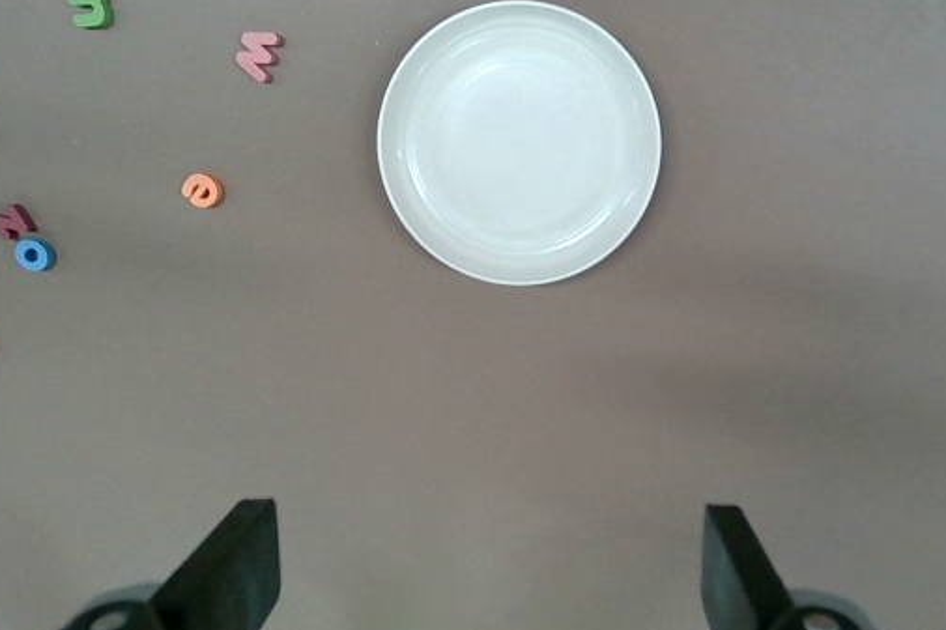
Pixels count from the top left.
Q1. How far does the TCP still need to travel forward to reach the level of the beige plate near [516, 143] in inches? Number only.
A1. 14.6

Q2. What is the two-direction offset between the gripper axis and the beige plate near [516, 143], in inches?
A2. left 0.2 / up 3.9

